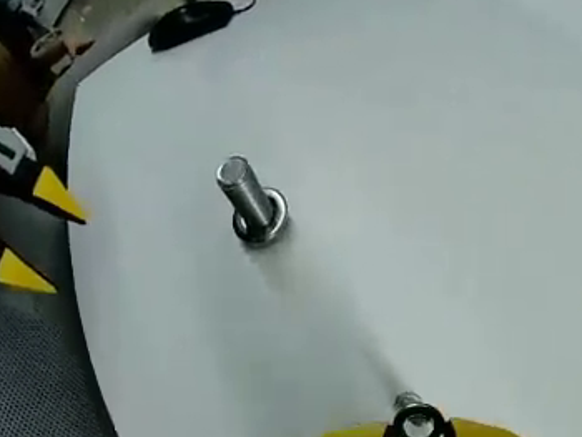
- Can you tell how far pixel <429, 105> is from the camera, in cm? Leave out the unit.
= 26.0
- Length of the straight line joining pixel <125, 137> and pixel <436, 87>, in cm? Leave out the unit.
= 29.6
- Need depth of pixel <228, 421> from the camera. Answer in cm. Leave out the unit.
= 18.9
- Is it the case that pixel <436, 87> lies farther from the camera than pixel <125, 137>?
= no
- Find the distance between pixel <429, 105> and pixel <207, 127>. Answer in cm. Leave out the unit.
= 18.8
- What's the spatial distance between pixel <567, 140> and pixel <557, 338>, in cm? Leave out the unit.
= 17.1
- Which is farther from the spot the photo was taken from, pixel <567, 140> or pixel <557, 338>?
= pixel <567, 140>
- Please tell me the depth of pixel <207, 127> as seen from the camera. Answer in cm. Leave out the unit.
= 29.8
